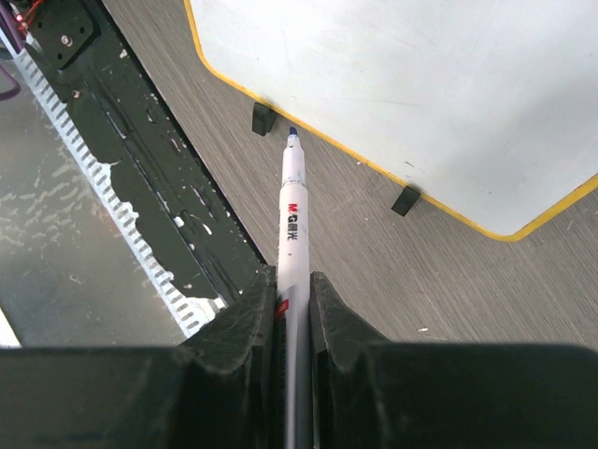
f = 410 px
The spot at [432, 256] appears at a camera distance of 13.6in.
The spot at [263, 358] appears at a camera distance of 3.3in.
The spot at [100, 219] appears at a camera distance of 17.8in.
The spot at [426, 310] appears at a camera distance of 14.0in.
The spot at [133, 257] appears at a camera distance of 17.6in.
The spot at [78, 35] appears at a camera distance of 16.4in.
